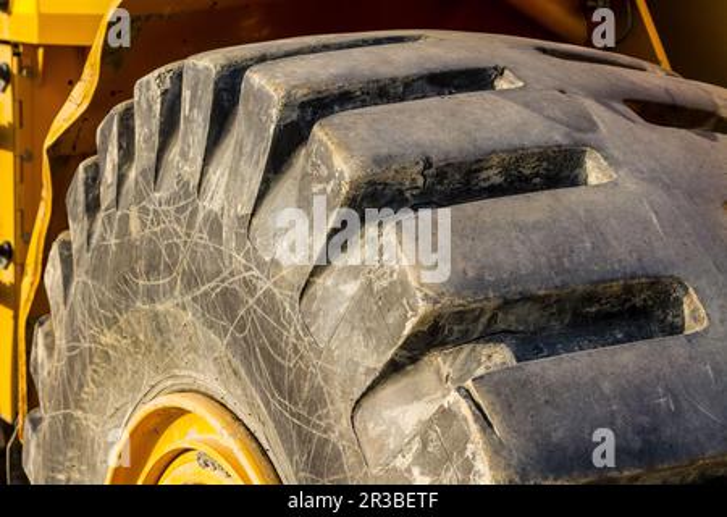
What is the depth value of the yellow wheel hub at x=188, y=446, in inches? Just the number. 164.6
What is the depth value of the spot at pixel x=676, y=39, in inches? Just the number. 180.4
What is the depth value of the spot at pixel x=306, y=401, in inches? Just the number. 145.0
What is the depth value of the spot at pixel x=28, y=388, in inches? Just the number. 202.9
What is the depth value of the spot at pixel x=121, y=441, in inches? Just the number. 175.0
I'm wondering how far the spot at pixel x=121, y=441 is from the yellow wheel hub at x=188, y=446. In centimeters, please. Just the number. 31.1
